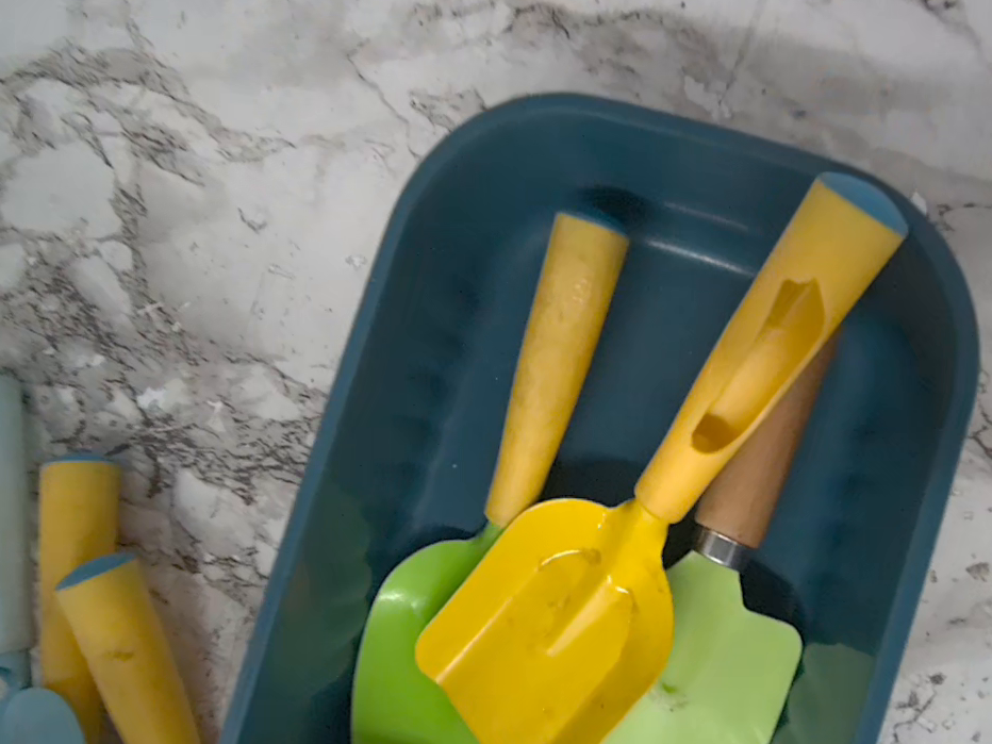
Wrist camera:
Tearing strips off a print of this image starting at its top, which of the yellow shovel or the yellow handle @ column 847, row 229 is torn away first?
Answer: the yellow handle
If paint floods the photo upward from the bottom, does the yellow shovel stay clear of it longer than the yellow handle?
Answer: no
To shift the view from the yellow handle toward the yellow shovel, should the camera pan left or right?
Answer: left
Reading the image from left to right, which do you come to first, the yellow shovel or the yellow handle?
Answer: the yellow shovel
